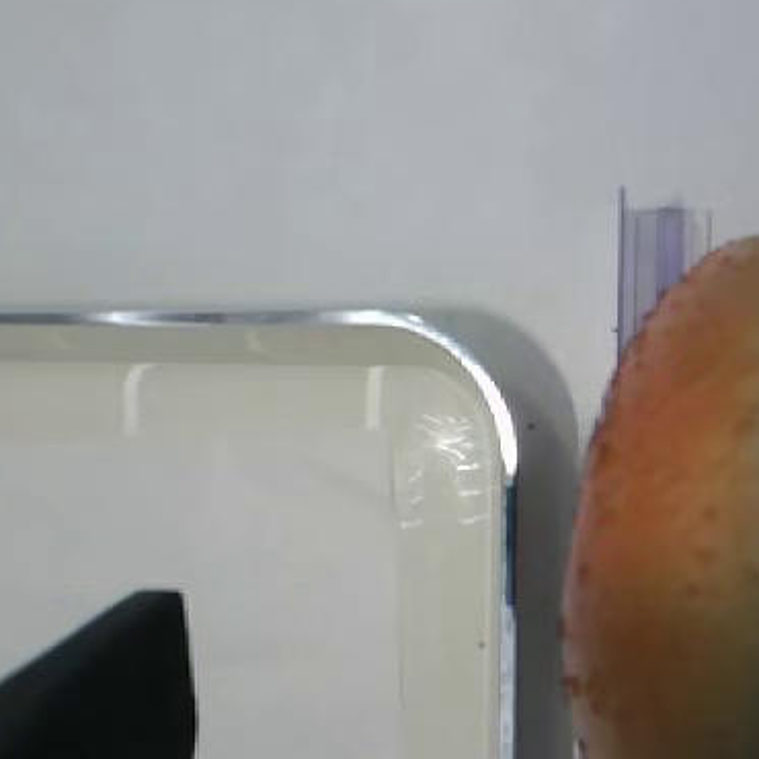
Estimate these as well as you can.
To line the gripper up with the adjacent bun at x=686, y=573, it should move 2 cm right and 1 cm up.
The depth of the adjacent bun at x=686, y=573 is 11 cm.
To be in line with the tray at x=58, y=460, the fingertips should slide 11 cm left.
The forward distance from the fingertips along the gripper's pointing direction to the tray at x=58, y=460 is 12 cm.
